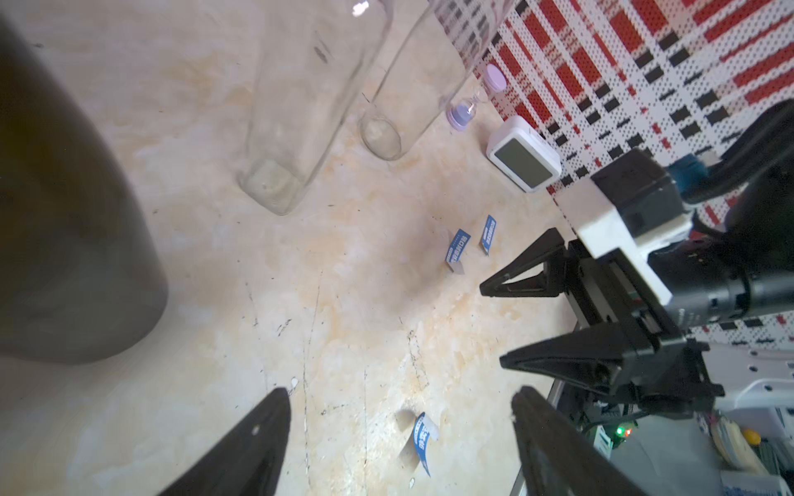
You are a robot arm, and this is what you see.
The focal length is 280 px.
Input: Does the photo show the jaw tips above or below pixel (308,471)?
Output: Above
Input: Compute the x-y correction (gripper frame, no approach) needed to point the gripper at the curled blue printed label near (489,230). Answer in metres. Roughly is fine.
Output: Right by 0.14 m, down by 0.10 m
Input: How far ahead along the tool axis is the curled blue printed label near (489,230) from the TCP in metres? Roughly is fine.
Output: 0.36 m
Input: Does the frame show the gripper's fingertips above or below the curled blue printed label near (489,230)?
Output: Below
